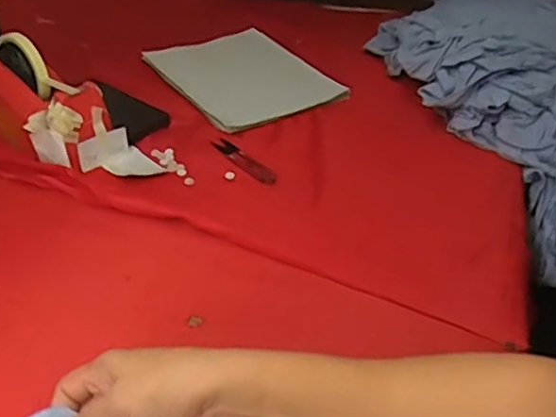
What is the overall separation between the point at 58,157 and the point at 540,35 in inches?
23.66

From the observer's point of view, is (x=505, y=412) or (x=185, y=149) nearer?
(x=505, y=412)

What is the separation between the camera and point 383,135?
807 mm

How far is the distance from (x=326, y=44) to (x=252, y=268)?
56.7 centimetres

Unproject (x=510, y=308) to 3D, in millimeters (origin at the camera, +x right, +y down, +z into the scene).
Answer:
(217, 94, 596)

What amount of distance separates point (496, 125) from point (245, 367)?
0.520m

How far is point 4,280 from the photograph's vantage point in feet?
2.001

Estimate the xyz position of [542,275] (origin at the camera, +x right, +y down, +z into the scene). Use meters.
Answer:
(0.327, 0.084, 0.793)

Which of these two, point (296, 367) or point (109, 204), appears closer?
point (296, 367)

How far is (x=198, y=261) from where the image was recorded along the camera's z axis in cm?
62.7

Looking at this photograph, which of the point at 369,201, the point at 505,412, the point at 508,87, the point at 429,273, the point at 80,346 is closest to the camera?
the point at 505,412

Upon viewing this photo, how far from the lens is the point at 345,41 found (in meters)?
1.053

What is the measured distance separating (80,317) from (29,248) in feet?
0.358

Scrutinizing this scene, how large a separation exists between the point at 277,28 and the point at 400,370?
857 millimetres

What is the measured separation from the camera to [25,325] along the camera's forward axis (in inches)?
22.57

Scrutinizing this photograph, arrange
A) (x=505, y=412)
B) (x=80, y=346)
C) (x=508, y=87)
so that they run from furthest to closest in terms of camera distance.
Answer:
(x=508, y=87)
(x=80, y=346)
(x=505, y=412)

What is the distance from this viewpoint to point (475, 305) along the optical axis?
594 millimetres

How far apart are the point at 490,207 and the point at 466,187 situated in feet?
0.115

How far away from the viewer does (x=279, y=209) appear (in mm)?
694

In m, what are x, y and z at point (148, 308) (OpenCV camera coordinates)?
(-0.120, 0.092, 0.587)

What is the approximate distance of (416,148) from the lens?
77.3cm

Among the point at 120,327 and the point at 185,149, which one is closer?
the point at 120,327

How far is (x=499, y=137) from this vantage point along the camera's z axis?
0.775 m
